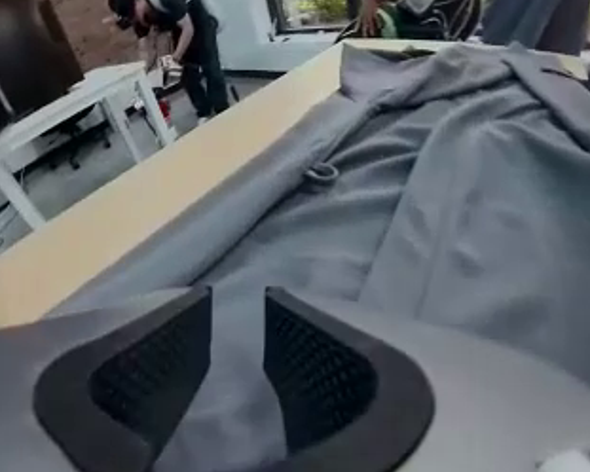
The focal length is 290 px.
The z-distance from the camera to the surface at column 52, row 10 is 2 ft.
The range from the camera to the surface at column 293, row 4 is 7 ft.
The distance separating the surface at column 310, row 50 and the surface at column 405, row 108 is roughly 7 ft.
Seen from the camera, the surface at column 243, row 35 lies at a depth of 8 ft.
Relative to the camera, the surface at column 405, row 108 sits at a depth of 1 ft.
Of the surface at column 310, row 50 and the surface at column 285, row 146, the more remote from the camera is the surface at column 310, row 50.
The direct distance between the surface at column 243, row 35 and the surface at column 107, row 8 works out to 5 ft.
